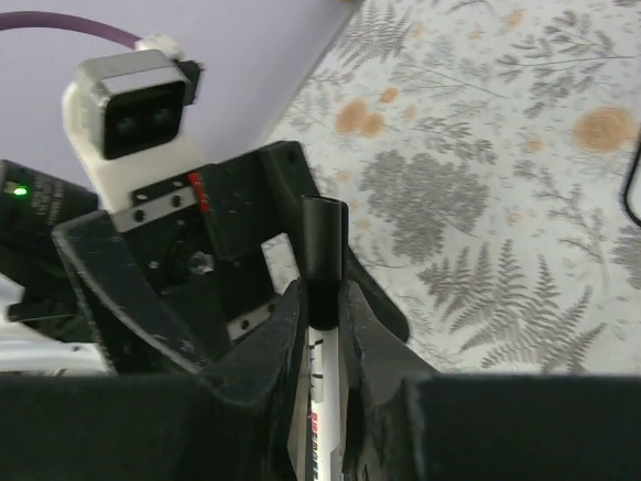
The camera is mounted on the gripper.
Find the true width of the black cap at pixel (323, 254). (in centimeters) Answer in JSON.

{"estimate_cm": 1.2}

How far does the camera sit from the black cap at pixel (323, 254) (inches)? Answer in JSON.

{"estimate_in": 5.4}

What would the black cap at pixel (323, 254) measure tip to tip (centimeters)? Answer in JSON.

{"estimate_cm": 3.8}

